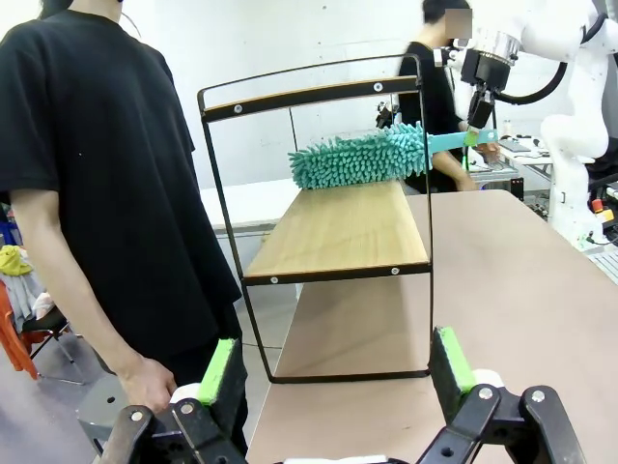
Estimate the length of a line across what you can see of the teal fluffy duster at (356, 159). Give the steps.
Physical size ≈ 27.1 cm
Endpoints: (293, 173), (423, 146)
Size in the image = √((423 - 293)² + (173 - 146)²) = 133 px
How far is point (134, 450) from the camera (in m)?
0.075
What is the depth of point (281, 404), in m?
0.391
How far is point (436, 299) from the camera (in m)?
0.549
